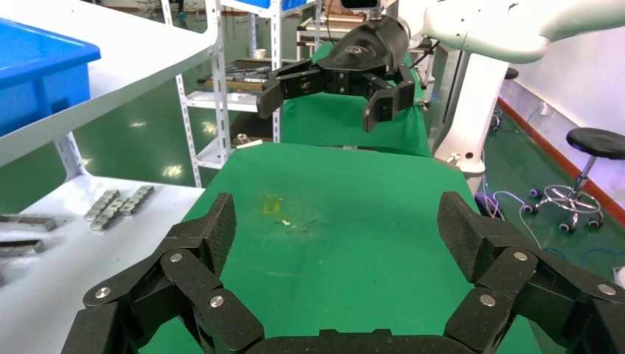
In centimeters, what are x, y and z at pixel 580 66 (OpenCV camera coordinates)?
(248.5, -106.3, 295.6)

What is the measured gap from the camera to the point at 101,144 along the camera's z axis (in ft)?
9.075

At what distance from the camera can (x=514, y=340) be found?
0.444 m

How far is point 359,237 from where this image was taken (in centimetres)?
61.7

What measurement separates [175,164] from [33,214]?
5.851 ft

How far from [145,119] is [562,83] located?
421.4 centimetres

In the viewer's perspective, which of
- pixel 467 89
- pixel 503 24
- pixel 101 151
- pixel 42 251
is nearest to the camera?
pixel 503 24

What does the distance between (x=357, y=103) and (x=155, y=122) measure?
252.1 centimetres

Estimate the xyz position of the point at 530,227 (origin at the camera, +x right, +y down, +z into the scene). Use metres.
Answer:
(1.525, 0.327, 2.236)

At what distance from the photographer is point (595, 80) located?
2761 millimetres

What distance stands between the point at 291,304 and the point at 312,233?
0.166 metres

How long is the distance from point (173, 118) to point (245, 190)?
2.951m

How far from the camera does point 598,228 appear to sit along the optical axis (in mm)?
2252

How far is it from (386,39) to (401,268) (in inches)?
14.60

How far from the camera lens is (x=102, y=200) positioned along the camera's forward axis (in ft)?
2.813

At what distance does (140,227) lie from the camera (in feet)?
2.624

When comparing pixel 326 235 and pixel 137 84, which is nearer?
pixel 137 84

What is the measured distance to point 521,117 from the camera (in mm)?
3762

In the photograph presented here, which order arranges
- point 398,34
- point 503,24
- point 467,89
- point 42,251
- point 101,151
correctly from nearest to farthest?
point 398,34 < point 503,24 < point 42,251 < point 467,89 < point 101,151

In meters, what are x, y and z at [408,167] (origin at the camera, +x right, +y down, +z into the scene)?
(0.255, -0.037, 0.860)

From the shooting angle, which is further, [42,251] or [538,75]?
[538,75]

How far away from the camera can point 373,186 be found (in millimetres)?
769

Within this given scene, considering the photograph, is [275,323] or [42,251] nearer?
[275,323]
